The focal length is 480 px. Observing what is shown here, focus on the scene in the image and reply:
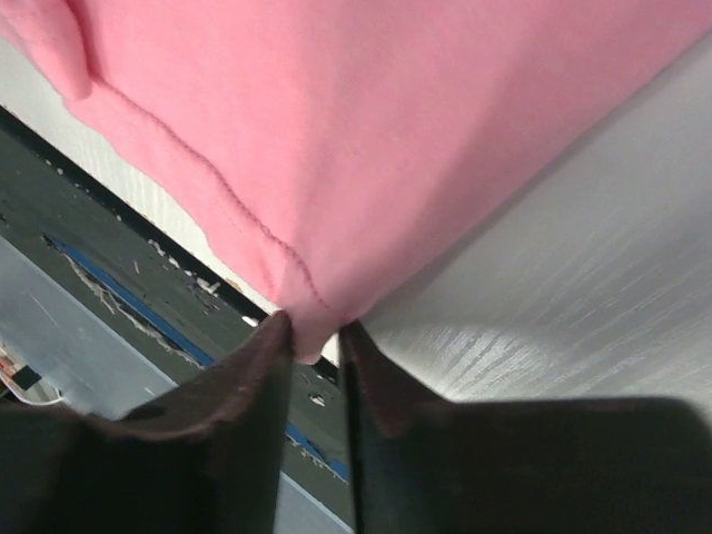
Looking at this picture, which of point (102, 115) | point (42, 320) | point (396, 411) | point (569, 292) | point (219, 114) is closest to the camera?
point (396, 411)

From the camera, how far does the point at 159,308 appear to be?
0.233 m

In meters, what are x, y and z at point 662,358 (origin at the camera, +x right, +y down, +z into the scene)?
(0.060, 0.018, 0.095)

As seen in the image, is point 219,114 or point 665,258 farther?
point 219,114

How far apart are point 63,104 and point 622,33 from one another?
0.166 m

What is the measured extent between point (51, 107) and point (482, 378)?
0.590 feet

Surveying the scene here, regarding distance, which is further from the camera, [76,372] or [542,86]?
[76,372]

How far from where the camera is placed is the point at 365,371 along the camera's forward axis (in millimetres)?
94

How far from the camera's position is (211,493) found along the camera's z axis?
0.205 ft

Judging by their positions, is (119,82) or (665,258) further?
(119,82)

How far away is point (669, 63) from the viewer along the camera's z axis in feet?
0.216

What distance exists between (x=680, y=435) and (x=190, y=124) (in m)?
0.130

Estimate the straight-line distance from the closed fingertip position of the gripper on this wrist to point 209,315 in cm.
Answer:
7.6

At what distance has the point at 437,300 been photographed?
12.0 cm

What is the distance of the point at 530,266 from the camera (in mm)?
98

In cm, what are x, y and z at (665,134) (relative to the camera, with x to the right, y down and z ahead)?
(4.5, -1.9, 7.1)

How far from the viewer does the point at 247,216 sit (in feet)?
0.454

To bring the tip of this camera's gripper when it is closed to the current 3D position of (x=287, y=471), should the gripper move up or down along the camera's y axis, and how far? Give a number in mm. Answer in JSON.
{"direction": "down", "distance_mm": 96}

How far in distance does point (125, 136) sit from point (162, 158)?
16 millimetres

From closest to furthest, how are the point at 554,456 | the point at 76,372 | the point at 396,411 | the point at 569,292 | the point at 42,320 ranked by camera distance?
1. the point at 554,456
2. the point at 396,411
3. the point at 569,292
4. the point at 42,320
5. the point at 76,372

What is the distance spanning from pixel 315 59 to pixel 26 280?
1.172 feet

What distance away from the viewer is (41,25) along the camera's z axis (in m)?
0.127

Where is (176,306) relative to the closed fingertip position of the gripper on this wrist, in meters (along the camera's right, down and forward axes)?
(-0.072, 0.001, 0.071)

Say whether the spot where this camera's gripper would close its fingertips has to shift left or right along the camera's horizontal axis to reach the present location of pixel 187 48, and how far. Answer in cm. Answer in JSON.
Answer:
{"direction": "left", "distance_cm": 3.0}

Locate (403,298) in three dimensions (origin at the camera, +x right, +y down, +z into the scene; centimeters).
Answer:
(1.2, 0.8, 12.8)

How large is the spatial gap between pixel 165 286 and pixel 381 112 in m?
0.155

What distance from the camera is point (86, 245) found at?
0.781ft
